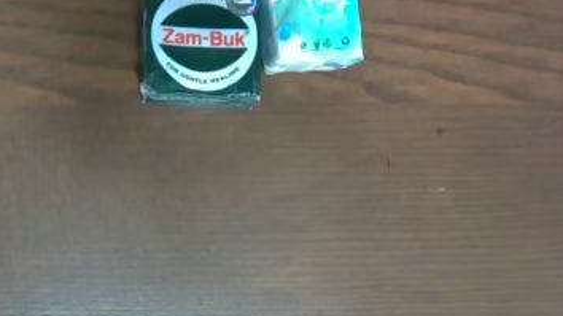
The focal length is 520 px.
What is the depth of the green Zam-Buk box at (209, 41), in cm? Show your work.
Actual size ≈ 6.0 cm
Edge pixels: (144, 41), (259, 42)
Size in the image = √((259 - 144)² + (42 - 41)²) = 115 px
Depth = focal length · actual size / size in the image = 520 · 6.0 / 115 = 27.1 cm
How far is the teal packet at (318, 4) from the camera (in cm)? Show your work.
Actual size ≈ 5.1 cm
Edge pixels: (262, 10), (358, 0)
Size in the image = √((358 - 262)² + (10 - 0)²) = 97 px
Depth = focal length · actual size / size in the image = 520 · 5.1 / 97 = 27.3 cm
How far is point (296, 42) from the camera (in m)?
0.27
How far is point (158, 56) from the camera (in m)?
0.27
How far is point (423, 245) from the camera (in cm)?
31.4
